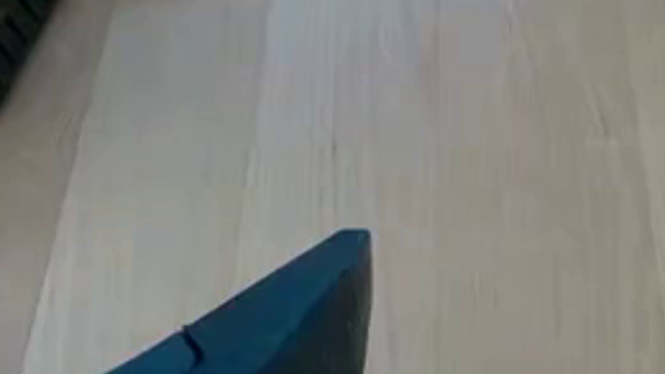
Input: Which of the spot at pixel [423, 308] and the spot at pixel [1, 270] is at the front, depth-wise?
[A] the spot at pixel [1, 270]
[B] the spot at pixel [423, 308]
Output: B
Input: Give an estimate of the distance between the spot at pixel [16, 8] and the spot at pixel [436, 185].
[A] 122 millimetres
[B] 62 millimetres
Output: A
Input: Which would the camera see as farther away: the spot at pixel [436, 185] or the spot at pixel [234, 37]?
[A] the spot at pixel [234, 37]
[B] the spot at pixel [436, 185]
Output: A
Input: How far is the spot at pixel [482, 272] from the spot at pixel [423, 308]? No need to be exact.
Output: 15 millimetres.
